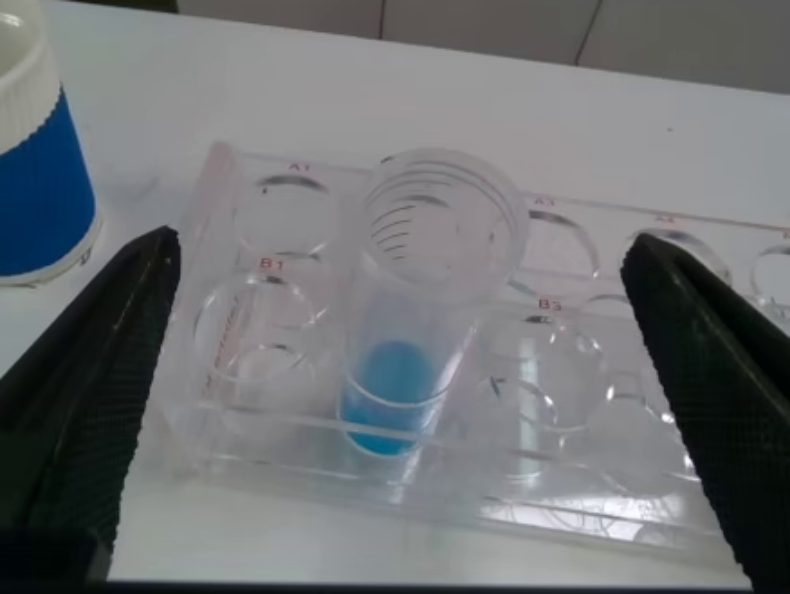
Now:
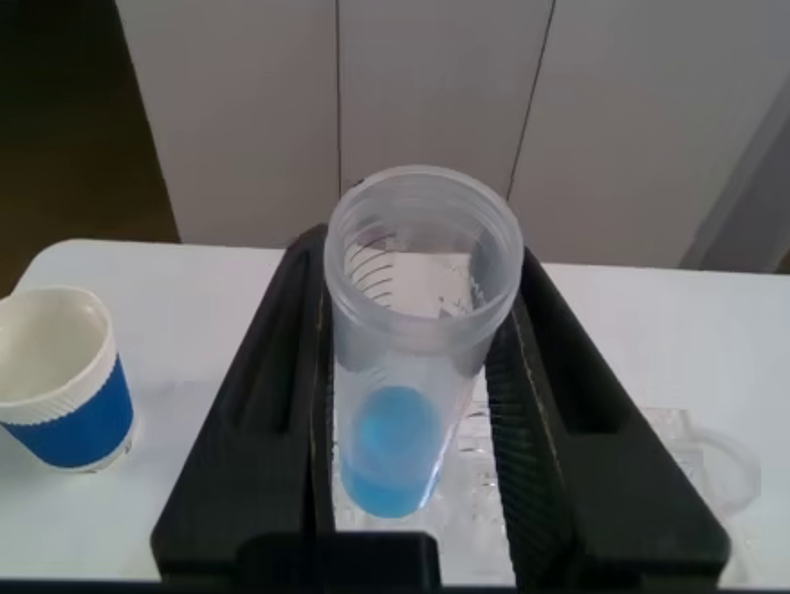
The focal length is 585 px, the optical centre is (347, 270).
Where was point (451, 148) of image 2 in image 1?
[508, 14]
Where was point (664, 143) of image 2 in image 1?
[773, 16]
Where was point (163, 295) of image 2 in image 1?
[151, 73]
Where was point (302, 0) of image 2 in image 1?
out of view
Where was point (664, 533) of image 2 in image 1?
on the gripper
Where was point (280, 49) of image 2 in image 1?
out of view
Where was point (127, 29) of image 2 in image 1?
out of view
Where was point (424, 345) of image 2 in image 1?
moved
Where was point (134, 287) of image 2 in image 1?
[112, 61]
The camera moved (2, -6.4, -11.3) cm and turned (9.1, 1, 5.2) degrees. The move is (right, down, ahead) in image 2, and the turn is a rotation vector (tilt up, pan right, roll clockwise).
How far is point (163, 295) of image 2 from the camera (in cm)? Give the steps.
In image 1: (151, 73)
Lens distortion: small
With the camera's turn undone = (151, 73) rotated by (-9.1, -1, -5.2) degrees = (135, 189)
Disparity in y = 189 − 295 = -106 px
Pixels from centre = 189 − 270 = -81 px
Depth = (focal length × move down − pixels from centre × move ahead) ÷ disparity = (585 × (-6.4) − (-81) × (-11.3)) ÷ (-106) = (-3744 − 915.3) ÷ (-106) = -4659.3 ÷ (-106) = 44.0 cm
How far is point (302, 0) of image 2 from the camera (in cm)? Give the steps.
In image 1: out of view, so can't triangulate
Estimated depth ≈ 105.9 cm
